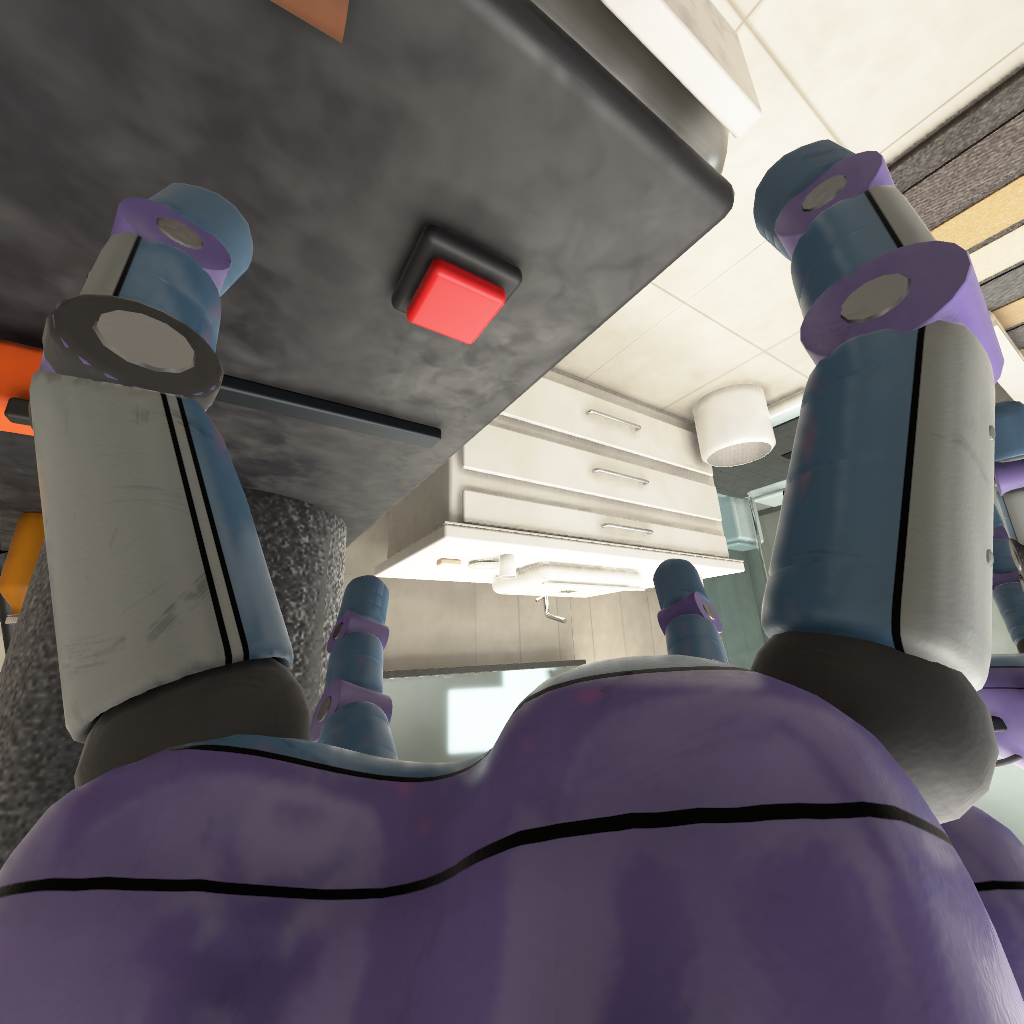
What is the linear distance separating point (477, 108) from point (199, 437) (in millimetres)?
239

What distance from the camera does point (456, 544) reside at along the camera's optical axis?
1.464 m

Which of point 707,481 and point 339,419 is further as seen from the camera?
point 707,481

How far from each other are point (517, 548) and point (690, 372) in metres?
1.214

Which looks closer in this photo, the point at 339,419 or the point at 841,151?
the point at 841,151

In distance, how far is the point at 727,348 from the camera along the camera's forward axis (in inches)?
73.67

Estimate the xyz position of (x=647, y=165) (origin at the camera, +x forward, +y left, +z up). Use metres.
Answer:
(0.242, -0.075, 0.191)

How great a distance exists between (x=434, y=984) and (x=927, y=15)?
1.595 meters

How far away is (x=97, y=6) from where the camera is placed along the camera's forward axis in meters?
0.175

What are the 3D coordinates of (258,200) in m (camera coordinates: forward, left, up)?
(0.252, 0.146, 0.179)

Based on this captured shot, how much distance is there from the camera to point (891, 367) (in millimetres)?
61

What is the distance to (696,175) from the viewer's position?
251mm

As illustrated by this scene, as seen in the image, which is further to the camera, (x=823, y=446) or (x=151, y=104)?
(x=151, y=104)

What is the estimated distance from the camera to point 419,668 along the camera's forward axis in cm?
225.7

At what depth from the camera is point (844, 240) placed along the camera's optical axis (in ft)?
0.262

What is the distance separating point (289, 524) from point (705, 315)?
1662 mm

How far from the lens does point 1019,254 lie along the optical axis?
4.667ft

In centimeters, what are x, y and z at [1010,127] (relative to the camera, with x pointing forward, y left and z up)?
(106.3, -121.1, 93.4)

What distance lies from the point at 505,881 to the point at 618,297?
1.202 ft

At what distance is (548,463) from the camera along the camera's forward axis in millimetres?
1750

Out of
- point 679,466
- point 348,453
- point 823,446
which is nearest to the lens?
point 823,446

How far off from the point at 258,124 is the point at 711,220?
25.7 centimetres

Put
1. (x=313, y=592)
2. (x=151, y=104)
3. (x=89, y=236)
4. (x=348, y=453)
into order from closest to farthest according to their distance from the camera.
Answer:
(x=151, y=104) < (x=89, y=236) < (x=348, y=453) < (x=313, y=592)
